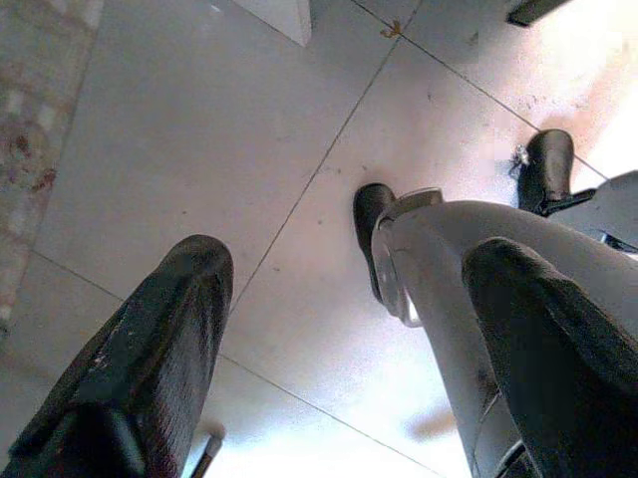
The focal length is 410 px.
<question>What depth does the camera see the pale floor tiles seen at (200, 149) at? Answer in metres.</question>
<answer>0.594m, roughly.</answer>
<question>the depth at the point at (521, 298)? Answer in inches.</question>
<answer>That's 3.1in.</answer>
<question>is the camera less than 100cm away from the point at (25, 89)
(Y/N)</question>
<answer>Y</answer>
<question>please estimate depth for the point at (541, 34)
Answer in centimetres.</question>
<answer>Around 55.6cm.</answer>
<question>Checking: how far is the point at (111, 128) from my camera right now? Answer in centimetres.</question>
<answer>The camera is 59.4cm from the point at (111, 128).</answer>
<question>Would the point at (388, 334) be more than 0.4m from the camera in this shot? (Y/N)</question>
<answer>Y</answer>
